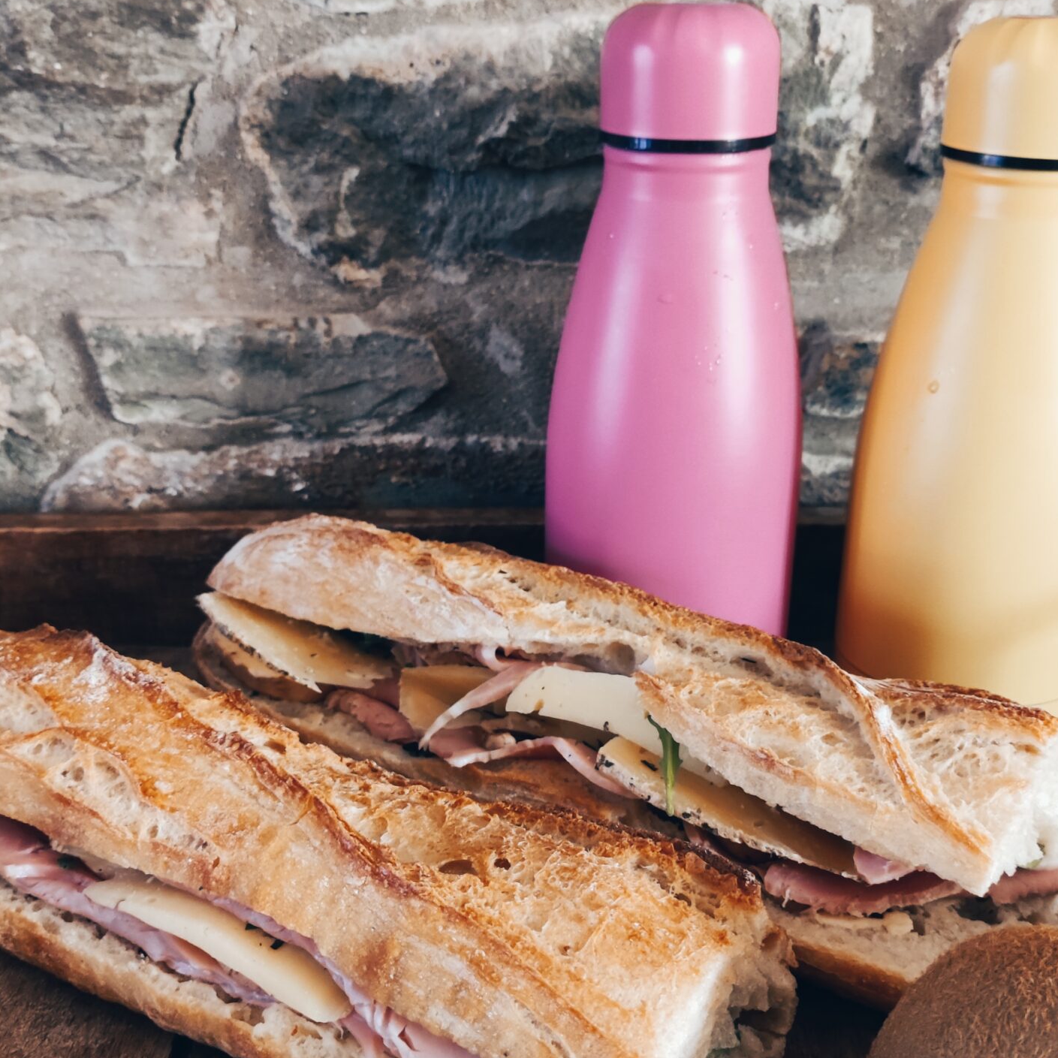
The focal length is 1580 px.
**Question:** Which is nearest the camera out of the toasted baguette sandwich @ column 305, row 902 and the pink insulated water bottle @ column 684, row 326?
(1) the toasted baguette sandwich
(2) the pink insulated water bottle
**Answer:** 1

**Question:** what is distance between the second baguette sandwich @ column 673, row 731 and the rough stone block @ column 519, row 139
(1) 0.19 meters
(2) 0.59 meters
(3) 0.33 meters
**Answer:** 1

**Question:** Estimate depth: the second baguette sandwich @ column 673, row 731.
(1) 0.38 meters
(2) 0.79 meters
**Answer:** 1

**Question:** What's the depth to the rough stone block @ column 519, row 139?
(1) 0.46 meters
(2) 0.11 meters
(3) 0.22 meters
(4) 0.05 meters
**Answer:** 1

